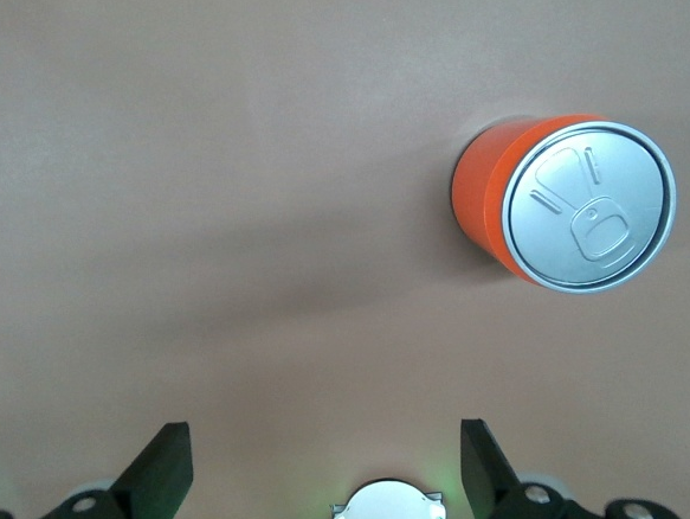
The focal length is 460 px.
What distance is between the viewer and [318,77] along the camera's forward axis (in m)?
0.588

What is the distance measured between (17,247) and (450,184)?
0.618 meters

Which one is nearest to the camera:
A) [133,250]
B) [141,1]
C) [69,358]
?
[141,1]

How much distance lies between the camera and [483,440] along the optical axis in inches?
5.17

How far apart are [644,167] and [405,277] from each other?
32.7cm

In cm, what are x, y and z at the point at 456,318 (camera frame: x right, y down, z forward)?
(16.4, 8.6, 66.9)

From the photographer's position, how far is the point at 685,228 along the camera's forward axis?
62.2 centimetres

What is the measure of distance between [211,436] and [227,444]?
30mm

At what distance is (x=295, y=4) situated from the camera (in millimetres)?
566

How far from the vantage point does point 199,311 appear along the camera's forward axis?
0.678 metres

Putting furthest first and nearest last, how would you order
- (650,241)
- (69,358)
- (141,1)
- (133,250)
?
1. (69,358)
2. (133,250)
3. (141,1)
4. (650,241)

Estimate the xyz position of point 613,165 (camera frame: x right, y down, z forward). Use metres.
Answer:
(0.247, -0.087, 0.412)

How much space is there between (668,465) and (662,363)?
18.7 cm

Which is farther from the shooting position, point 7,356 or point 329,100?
point 7,356

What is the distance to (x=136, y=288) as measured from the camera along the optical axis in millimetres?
672

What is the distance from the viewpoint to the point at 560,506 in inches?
3.93

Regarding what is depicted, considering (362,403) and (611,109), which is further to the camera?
(362,403)

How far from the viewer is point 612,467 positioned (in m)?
0.728

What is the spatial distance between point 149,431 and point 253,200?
0.416m

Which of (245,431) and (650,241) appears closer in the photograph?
(650,241)

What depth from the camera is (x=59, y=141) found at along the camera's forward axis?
2.032 ft

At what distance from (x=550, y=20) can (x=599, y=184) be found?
10.68 inches

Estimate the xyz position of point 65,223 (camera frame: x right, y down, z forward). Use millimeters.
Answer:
(-393, -51, 649)
